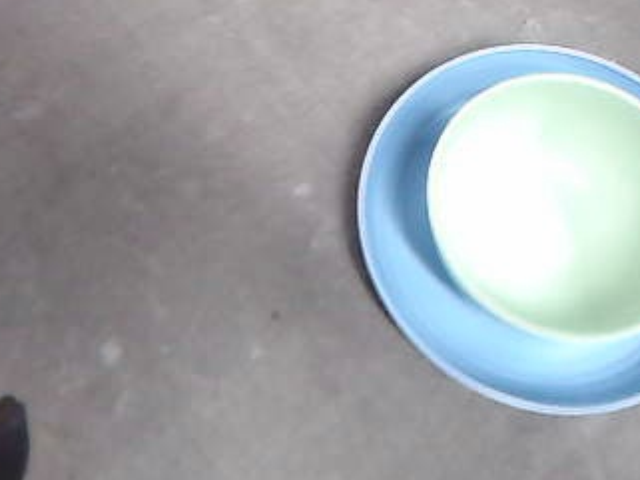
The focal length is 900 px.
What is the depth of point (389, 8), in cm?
52.6
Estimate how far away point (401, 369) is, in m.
0.449
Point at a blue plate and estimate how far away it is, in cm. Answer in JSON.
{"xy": [557, 377], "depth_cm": 44.8}
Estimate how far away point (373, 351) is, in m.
0.450
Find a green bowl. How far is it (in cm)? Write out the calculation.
Pixel: (565, 194)
Edge pixels: (568, 76), (568, 335)
Apparent size = 335 - 76 = 259 px
Real size ~ 12.9 cm
Depth = focal length * real size / apparent size = 900 * 12.9 / 259 = 44.8 cm
